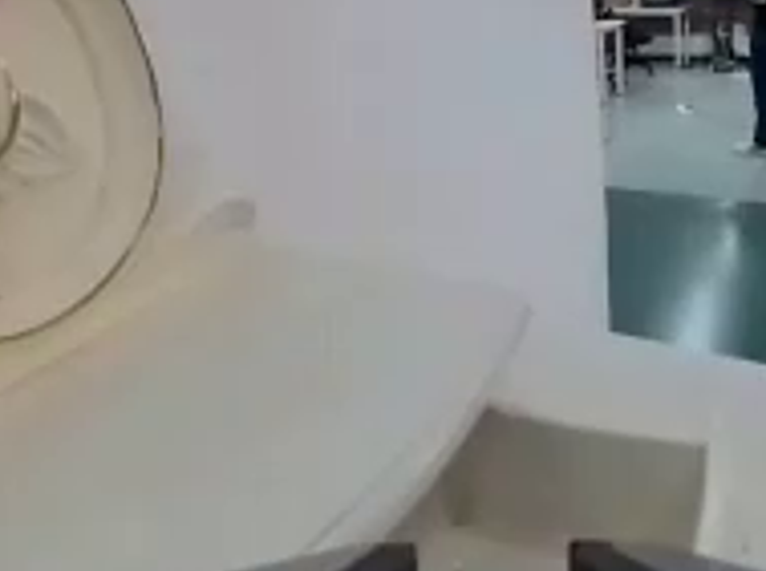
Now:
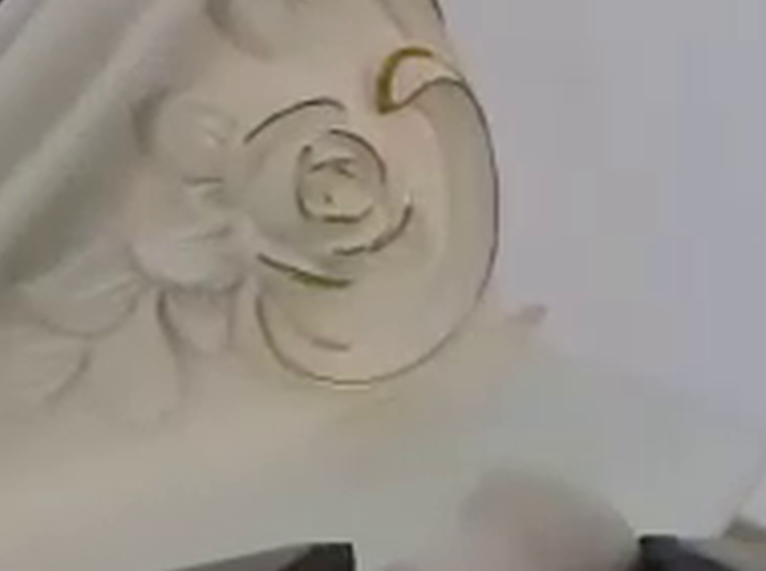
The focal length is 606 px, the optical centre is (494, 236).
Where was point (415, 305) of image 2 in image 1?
[68, 228]
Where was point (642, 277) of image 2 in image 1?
[389, 155]
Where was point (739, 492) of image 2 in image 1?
[477, 384]
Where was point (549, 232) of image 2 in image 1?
[261, 118]
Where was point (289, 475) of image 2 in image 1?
out of view
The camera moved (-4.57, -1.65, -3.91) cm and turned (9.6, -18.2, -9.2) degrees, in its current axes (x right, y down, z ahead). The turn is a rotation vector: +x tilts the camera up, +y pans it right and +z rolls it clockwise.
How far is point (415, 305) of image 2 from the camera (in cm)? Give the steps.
Same point in image 1: (68, 228)
Lens distortion: too large to triangulate
Depth by eye ≈ 25.0 cm
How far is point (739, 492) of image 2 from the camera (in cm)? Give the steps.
Same point in image 1: (477, 384)
Lens distortion: too large to triangulate
Depth by eye ≈ 18.8 cm
